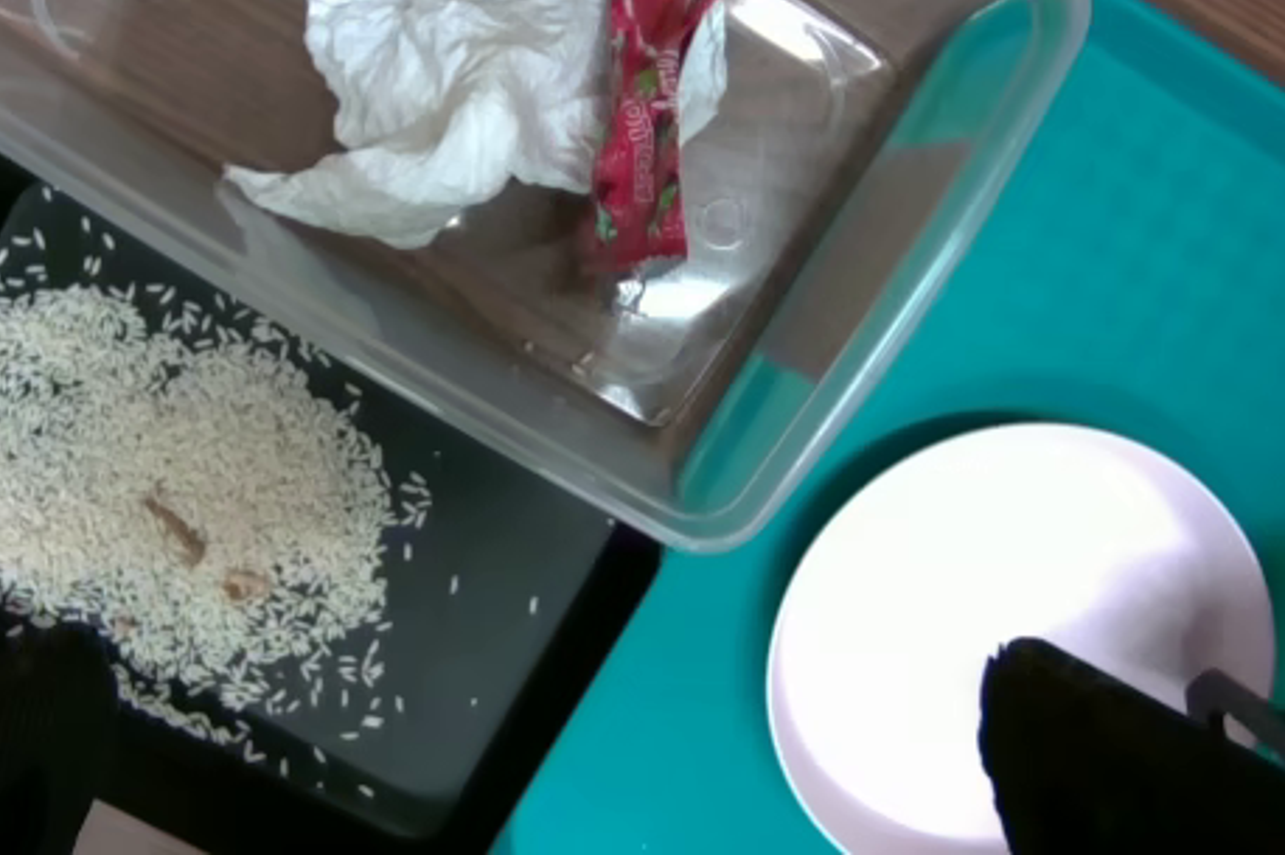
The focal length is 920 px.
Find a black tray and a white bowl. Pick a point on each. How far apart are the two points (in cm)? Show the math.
Black tray: pixel (514, 536), depth ≈ 34.2 cm
White bowl: pixel (1039, 531), depth ≈ 34.0 cm
Gap in the image plane ≈ 19.7 cm
Depth gap = 34.2 − 34.0 = 0.2 cm
Total distance = √(gap in the image plane² + depth gap²) = √(19.7² + 0.2²) = 19.7 cm
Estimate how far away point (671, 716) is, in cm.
35.1
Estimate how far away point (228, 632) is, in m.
0.34
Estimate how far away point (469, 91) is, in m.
0.27
